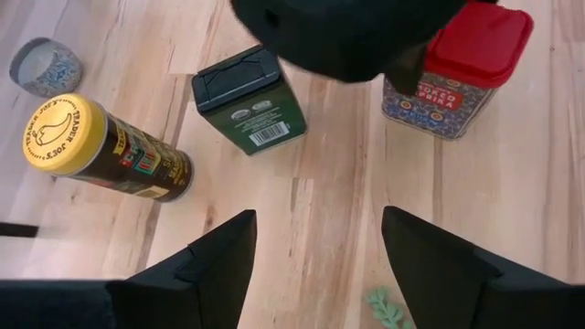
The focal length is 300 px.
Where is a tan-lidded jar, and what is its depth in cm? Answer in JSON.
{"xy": [84, 146], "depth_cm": 16.5}
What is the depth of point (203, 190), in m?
0.257
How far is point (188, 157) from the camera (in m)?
0.266
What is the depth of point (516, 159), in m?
0.206
